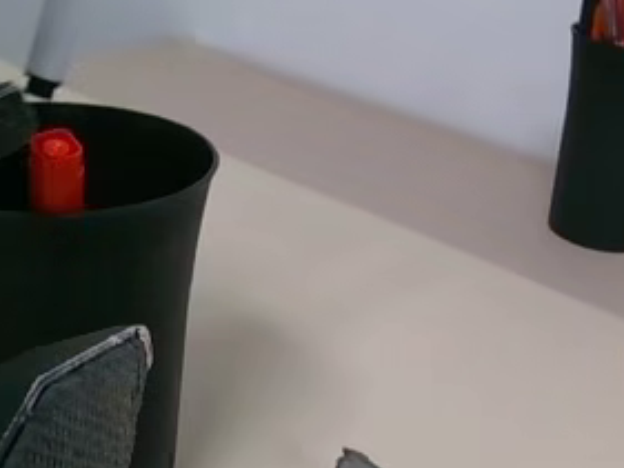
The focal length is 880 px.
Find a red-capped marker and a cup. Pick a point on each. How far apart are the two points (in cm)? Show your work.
Red-capped marker: at (56, 171), depth ≈ 16.8 cm
Cup: at (58, 300), depth ≈ 19.4 cm
Difference in the image plane ≈ 2.6 cm
Depth difference = 19.4 − 16.8 = 2.6 cm
Distance = √(difference in the image plane² + depth difference²) = √(2.6² + 2.6²) = 3.7 cm
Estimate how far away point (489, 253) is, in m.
0.476
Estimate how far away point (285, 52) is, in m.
0.691
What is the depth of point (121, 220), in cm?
18.8
